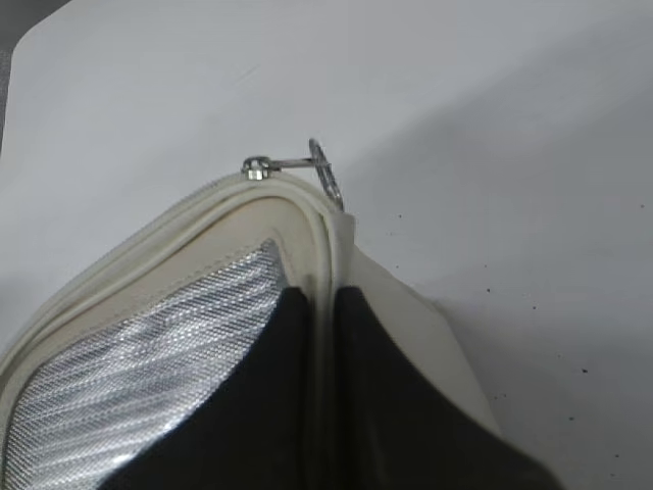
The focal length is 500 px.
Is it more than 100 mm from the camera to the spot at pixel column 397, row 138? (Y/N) Y
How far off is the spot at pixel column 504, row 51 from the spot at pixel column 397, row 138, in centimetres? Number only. 7.5
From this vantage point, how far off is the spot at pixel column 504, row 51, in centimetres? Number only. 28.3
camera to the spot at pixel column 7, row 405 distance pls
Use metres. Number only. 0.148
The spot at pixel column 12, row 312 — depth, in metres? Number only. 0.389
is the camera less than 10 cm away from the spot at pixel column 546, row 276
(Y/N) N
